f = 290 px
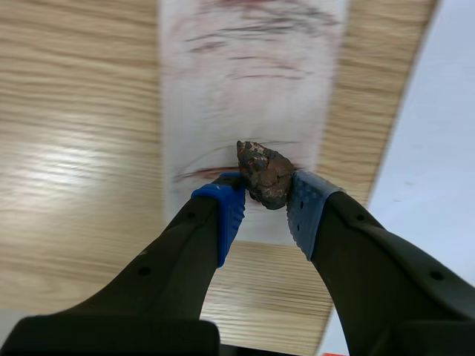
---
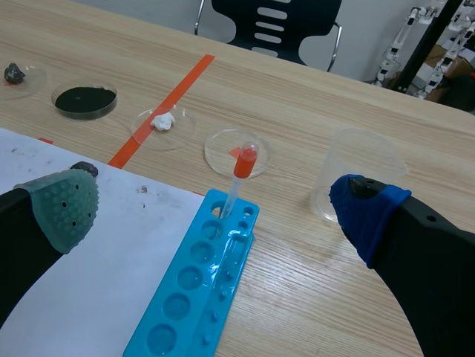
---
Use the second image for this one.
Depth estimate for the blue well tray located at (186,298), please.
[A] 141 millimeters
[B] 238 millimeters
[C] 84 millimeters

[B]

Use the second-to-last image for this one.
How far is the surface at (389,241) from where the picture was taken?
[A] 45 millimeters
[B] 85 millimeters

[B]

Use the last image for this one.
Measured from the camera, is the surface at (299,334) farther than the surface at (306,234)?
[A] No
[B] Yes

[A]

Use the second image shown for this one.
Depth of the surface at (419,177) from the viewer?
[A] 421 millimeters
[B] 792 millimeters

[A]

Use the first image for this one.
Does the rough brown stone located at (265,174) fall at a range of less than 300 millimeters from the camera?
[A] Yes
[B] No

[A]

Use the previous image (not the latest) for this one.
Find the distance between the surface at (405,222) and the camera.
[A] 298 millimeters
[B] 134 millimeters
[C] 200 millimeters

[B]

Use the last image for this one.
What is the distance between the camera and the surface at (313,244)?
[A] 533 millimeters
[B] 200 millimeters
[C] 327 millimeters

[C]

